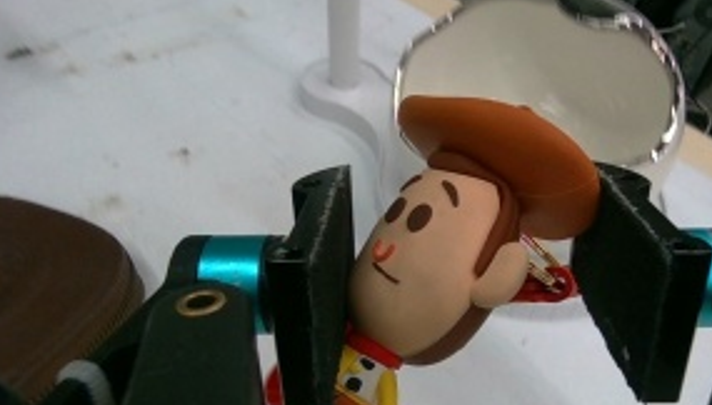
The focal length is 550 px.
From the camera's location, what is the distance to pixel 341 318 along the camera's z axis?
0.319 ft

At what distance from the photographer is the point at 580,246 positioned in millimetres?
113

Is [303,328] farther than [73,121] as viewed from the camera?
No

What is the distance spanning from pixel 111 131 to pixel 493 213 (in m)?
0.31

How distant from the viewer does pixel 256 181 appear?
1.065 ft

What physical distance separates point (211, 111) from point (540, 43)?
8.38 inches

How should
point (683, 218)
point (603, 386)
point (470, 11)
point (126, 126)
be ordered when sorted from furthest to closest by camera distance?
point (126, 126) → point (683, 218) → point (470, 11) → point (603, 386)

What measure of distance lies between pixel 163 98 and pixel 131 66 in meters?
0.05

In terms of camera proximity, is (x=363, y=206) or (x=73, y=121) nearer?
(x=363, y=206)

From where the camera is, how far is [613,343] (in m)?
0.09

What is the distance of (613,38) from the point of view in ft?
0.76

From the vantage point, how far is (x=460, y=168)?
0.10 metres

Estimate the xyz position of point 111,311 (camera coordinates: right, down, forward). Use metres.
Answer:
(-0.100, 0.045, 0.234)

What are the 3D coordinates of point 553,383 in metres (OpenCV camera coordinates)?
(0.088, 0.081, 0.231)

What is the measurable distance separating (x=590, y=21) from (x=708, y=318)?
187mm

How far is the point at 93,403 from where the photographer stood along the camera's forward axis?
0.235ft

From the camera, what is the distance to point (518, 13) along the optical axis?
27.4cm

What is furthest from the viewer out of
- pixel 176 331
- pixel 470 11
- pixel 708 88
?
pixel 708 88

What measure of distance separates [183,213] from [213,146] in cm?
5.7

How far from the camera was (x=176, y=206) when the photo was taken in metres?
0.31

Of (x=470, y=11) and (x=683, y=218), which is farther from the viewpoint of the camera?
(x=683, y=218)

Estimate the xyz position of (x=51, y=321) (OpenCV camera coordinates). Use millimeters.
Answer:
(-119, 47, 226)
